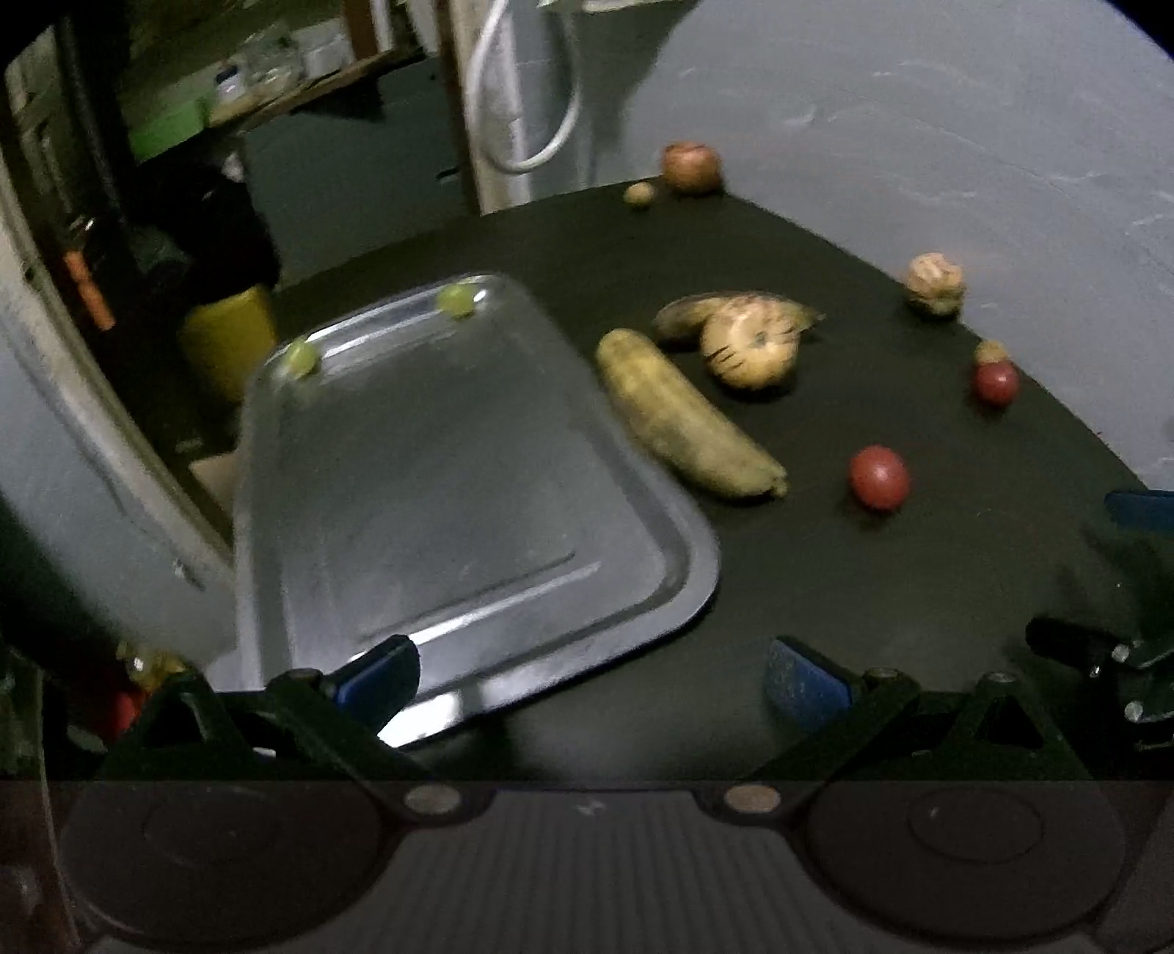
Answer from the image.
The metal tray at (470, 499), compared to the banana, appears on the left side in the image.
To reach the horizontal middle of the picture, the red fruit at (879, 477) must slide left.
